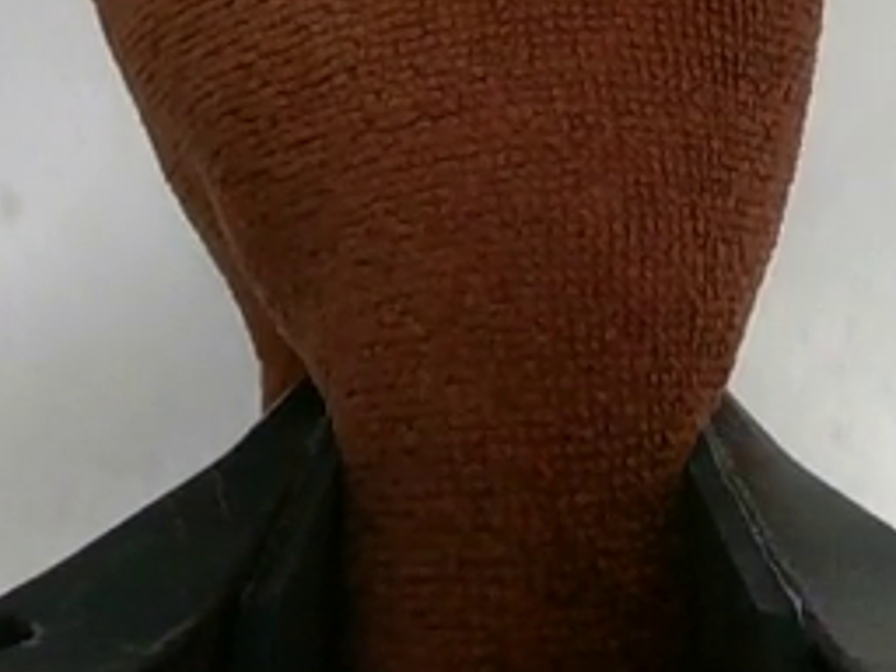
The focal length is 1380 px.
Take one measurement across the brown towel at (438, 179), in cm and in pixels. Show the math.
True size ≈ 5.6 cm
Opposite edges: (187, 205), (797, 144)
Size in pixels = sqrt((797 - 187)^2 + (205 - 144)^2) = 613 px
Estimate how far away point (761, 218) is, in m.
0.124
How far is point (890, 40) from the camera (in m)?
0.313
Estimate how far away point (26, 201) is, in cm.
30.8
